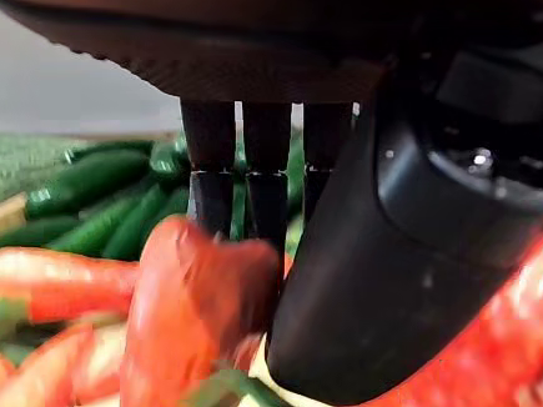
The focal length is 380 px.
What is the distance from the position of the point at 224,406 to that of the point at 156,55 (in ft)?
0.279

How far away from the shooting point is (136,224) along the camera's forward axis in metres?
0.332

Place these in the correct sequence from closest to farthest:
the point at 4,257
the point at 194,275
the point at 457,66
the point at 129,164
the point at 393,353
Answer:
the point at 457,66, the point at 393,353, the point at 194,275, the point at 4,257, the point at 129,164

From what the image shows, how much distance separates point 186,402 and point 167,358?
0.013 metres

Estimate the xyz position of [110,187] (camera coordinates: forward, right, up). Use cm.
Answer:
(37.8, -15.4, 1.5)

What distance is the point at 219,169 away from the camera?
0.135 metres

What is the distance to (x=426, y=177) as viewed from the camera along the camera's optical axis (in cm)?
5.0

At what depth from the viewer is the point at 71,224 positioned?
331 mm

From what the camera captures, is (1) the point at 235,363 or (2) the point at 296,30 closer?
(2) the point at 296,30

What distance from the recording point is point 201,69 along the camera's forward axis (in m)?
0.071

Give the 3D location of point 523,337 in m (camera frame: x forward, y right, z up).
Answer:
(0.125, 0.086, -0.046)

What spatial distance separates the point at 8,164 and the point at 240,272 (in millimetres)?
370

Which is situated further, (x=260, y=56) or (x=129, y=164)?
(x=129, y=164)

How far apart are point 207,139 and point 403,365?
0.295ft

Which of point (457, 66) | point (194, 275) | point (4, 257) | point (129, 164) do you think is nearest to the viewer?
point (457, 66)

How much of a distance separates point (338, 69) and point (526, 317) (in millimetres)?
116

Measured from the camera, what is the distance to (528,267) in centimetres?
13.4

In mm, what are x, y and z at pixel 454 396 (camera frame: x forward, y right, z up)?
(127, 63, -66)

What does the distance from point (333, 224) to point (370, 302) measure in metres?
0.015

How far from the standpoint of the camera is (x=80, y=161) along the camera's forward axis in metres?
0.397

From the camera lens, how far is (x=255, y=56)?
0.205 ft

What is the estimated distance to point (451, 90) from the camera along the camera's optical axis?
0.053m

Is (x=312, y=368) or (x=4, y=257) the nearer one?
(x=312, y=368)
